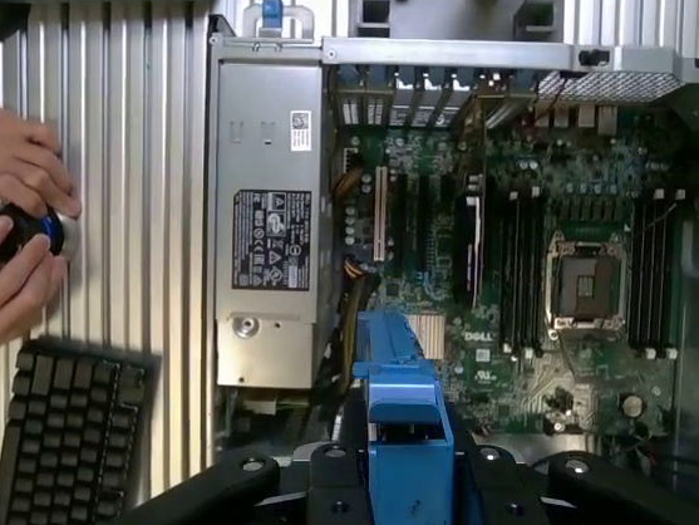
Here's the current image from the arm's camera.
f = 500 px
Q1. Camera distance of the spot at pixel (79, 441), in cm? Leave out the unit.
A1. 46.7

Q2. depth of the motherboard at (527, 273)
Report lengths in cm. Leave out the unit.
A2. 45.7

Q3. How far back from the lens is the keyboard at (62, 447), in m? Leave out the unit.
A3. 0.473

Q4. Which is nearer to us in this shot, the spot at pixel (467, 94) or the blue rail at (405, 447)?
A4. blue rail at (405, 447)

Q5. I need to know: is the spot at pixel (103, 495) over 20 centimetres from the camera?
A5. yes

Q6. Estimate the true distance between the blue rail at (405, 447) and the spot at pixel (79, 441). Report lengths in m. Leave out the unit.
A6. 0.462

